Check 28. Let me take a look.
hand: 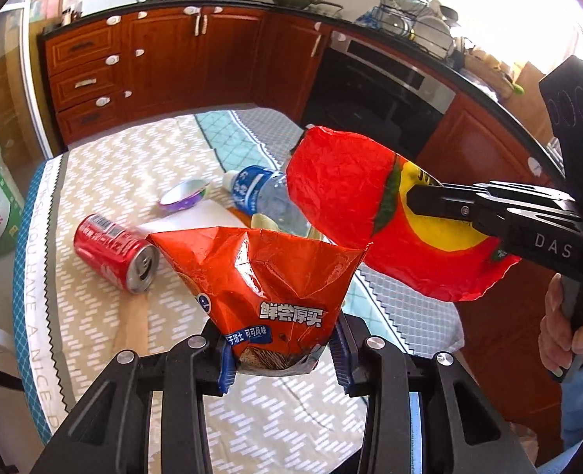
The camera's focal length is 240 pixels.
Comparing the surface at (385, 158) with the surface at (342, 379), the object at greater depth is the surface at (385, 158).
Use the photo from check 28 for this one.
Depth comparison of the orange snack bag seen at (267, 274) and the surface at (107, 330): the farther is the surface at (107, 330).
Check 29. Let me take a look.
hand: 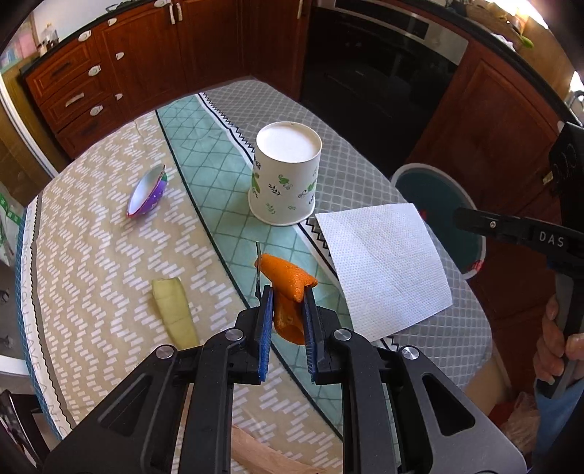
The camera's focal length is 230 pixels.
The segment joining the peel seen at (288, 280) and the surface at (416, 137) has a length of 688 mm.
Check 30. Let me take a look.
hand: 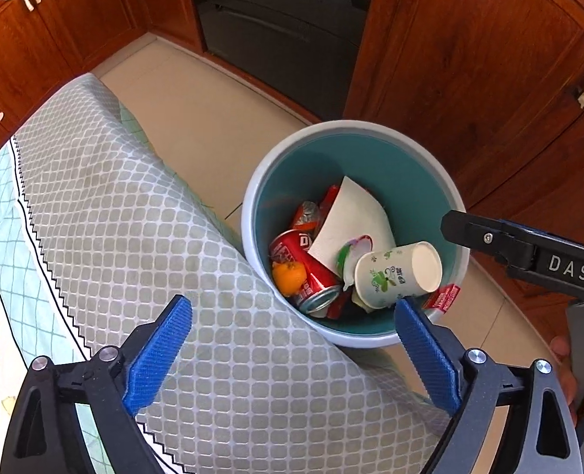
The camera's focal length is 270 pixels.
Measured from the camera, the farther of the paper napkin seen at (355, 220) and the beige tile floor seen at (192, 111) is the beige tile floor.
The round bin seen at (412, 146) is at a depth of 269 mm.
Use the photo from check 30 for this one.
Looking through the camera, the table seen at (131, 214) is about 177 mm away.
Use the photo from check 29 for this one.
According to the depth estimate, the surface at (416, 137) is 561 mm from the camera.
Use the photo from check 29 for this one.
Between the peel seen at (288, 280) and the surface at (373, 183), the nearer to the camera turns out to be the peel seen at (288, 280).
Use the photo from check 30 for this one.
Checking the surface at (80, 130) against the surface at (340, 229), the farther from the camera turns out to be the surface at (340, 229).
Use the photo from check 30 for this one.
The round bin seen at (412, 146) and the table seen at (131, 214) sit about 283 mm from each other.
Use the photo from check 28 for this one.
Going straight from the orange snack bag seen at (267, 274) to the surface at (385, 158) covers 109 mm.
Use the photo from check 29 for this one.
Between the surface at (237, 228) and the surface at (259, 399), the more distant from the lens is the surface at (237, 228).
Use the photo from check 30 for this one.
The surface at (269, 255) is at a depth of 330 mm.
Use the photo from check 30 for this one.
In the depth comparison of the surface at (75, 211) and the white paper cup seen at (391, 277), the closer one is the surface at (75, 211).
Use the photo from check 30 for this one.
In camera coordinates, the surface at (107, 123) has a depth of 211 mm.
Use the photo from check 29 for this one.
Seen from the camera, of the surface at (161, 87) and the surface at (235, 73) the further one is the surface at (235, 73).
